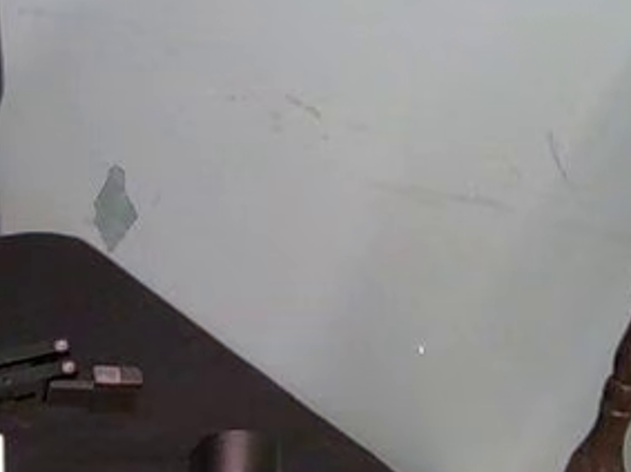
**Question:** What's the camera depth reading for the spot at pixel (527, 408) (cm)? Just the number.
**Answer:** 44.0

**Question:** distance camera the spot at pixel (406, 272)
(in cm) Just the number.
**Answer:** 48.8

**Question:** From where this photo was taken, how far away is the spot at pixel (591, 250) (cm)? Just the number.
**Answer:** 40.8

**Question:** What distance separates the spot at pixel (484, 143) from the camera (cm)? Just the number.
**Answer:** 44.5

